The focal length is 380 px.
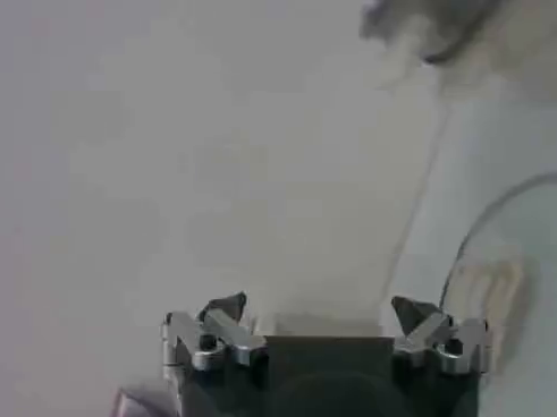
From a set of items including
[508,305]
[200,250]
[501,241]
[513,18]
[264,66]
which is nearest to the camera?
[513,18]

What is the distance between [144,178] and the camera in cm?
68.9

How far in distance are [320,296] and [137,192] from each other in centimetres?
38.7

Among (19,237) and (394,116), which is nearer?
(394,116)

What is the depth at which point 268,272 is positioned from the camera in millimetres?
706

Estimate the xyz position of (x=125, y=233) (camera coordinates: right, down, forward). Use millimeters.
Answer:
(-283, 48, 715)

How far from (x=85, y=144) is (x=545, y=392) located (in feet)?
2.426

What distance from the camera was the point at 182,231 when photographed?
2.309 feet

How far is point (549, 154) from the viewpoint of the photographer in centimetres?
35.5

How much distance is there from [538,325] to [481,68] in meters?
0.237

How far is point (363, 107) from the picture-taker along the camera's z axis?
2.069 feet

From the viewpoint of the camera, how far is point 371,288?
2.277 ft

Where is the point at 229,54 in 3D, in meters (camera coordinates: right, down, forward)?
(-0.080, -0.255, 0.630)

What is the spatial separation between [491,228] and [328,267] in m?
0.328

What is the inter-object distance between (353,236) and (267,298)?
20.3 cm

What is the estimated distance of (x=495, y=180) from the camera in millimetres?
434

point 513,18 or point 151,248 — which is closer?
point 513,18

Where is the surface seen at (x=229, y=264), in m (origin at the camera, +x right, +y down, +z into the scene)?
(-0.090, 0.105, 0.709)

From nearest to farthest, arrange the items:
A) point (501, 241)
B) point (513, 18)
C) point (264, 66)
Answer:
point (513, 18)
point (501, 241)
point (264, 66)

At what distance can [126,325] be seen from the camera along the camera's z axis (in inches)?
29.74

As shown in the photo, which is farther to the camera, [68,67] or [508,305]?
[68,67]

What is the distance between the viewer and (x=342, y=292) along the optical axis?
70.1cm

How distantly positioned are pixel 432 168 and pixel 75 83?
2.050 feet
